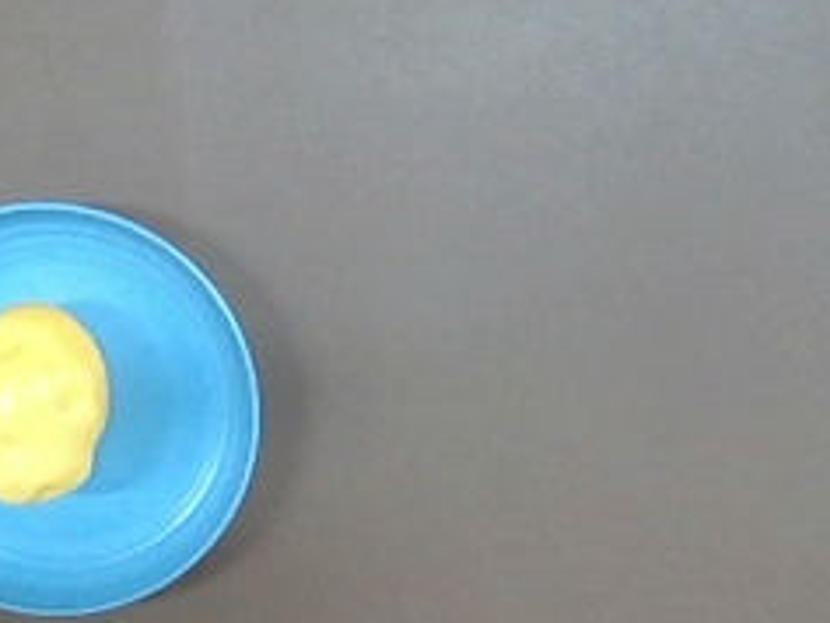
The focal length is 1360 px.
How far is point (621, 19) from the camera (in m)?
0.64
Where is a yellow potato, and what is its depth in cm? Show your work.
Pixel: (40, 397)
Opposite edges: (33, 306), (33, 502)
Size in the image = 502 - 306 = 196 px
Physical size ~ 8.9 cm
Distance from the camera = focal length * physical size / size in the image = 1360 * 8.9 / 196 = 61.8 cm
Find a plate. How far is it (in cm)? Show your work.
Pixel: (110, 544)
Opposite edges: (50, 204), (50, 614)
Size in the image = 614 - 204 = 410 px
Physical size ~ 20.0 cm
Distance from the camera = focal length * physical size / size in the image = 1360 * 20.0 / 410 = 66.3 cm
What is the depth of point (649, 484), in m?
0.68
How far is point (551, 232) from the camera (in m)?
0.66
